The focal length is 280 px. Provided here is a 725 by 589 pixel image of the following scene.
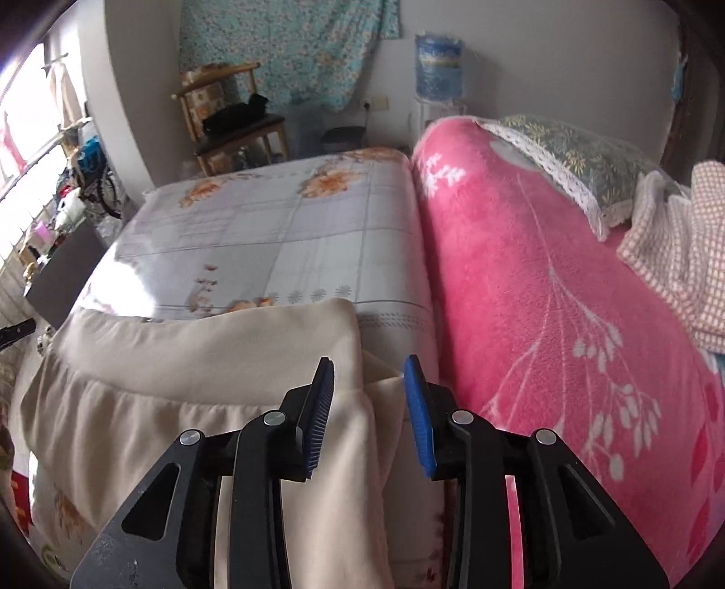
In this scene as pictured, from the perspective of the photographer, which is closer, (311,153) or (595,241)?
(595,241)

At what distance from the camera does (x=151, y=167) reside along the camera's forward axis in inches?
41.94

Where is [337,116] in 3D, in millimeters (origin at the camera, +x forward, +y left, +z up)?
(1391, 192, 1073)

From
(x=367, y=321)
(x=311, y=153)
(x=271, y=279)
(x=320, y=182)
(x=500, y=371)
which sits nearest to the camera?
(x=500, y=371)

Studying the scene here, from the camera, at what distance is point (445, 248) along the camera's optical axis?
0.280 m

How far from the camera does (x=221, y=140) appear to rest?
0.878 m

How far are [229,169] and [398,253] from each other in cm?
159.5

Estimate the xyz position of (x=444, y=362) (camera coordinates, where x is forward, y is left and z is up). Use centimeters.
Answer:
(22.1, -6.2, -5.4)

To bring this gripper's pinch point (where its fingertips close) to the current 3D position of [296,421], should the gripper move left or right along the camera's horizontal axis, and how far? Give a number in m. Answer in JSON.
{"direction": "left", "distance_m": 0.023}

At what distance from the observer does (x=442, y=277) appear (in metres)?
0.267

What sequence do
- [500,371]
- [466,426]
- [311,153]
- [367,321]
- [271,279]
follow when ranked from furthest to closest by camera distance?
[311,153]
[271,279]
[367,321]
[500,371]
[466,426]

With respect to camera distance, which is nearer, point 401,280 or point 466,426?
point 466,426

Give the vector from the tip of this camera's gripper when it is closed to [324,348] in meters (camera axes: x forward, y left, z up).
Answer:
(0.056, 0.032, 0.002)

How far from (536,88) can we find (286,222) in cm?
180.2

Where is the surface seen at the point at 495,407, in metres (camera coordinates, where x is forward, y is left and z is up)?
(0.166, -0.085, -0.075)

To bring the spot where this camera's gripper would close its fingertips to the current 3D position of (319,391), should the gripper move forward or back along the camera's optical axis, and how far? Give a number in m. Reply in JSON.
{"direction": "back", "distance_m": 0.037}

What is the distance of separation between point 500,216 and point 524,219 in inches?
1.09

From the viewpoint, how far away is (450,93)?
1109 millimetres

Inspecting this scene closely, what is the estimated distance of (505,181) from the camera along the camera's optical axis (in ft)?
0.953

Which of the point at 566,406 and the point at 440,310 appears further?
the point at 440,310

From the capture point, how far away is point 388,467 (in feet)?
0.467

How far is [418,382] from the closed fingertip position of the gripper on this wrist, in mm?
38

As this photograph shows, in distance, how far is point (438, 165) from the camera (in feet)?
1.203

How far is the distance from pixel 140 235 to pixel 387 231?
1.507 ft

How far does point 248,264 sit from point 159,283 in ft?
0.466

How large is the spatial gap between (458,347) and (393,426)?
0.296ft

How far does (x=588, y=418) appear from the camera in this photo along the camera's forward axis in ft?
0.430
